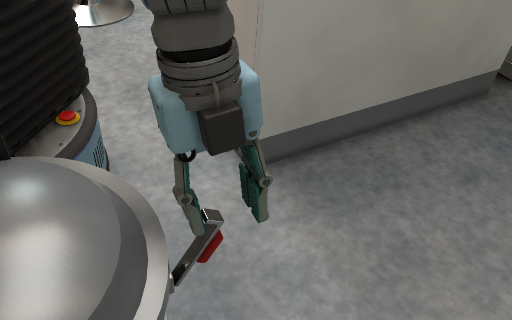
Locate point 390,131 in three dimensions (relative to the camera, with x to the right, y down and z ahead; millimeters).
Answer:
(424, -90, 1359)

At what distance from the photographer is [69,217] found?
36.3 centimetres

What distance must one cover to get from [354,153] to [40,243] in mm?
1037

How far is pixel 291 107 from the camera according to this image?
110.2 centimetres

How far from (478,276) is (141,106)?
1040 millimetres

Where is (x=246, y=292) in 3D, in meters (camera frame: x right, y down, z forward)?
(-0.020, 0.275, 0.894)

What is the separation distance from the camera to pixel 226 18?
1.005ft

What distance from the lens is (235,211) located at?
1.06m

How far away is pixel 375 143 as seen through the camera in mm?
1306

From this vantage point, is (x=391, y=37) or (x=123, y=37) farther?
(x=123, y=37)

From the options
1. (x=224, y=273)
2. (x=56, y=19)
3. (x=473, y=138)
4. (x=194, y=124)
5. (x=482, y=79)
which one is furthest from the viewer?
(x=482, y=79)

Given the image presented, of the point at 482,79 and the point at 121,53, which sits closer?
the point at 482,79

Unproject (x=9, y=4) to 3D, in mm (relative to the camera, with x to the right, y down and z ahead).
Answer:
(-412, -260, 719)

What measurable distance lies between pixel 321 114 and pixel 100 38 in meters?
0.99

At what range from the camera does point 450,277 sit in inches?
37.81

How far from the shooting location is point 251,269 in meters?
0.94

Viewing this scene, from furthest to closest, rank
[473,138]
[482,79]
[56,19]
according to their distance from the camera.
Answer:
[482,79] → [473,138] → [56,19]

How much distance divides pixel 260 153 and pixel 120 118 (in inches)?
39.75

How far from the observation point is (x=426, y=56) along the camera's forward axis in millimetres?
1255

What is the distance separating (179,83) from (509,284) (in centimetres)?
95.0

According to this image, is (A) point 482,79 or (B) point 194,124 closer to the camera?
(B) point 194,124

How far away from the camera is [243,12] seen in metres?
0.95

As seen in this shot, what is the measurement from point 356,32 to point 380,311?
0.65 meters
